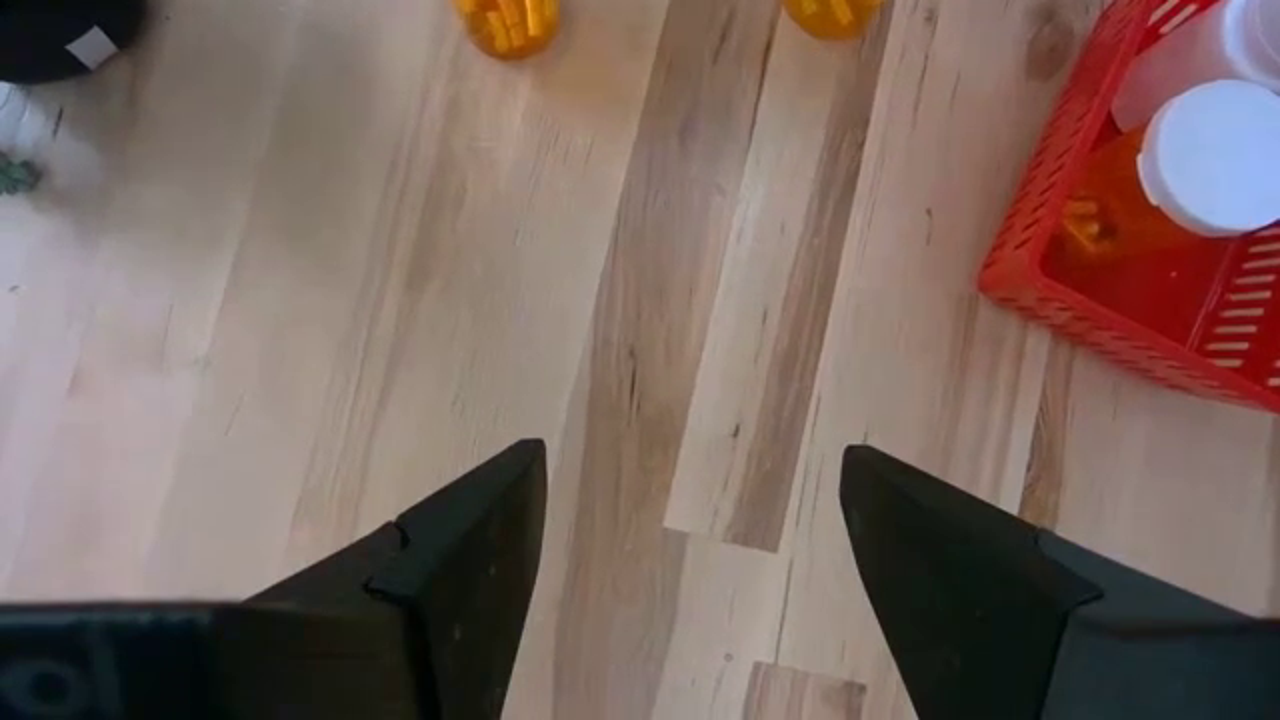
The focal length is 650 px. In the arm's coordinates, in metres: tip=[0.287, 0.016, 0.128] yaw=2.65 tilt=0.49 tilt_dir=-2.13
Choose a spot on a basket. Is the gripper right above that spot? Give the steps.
Basket: at (1171, 309)
Going straight down, the gripper lands at: (662, 467)
Gap right in the picture ≈ 0.199 m
Gap up in the picture ≈ 0.059 m
Picture right, in the arm's axes = (cos(yaw), sin(yaw)) = (cos(2.65), sin(2.65)) = (-0.882, 0.472)
Picture up, in the arm's axes = (-sin(yaw), cos(yaw)) = (-0.472, -0.882)
Move = gap right × picture right + gap up × picture up = 0.199 × (-0.882, 0.472) + 0.059 × (-0.472, -0.882) = (-0.203, 0.042) m
Target = tip + move = (0.287, 0.016) + (-0.203, 0.042) = (0.084, 0.058) m
Distance to move = √((-0.203)² + 0.042²) = 0.207 m
Lined up (within 0.02 m)? 0.207 ≥ 0.02, so no
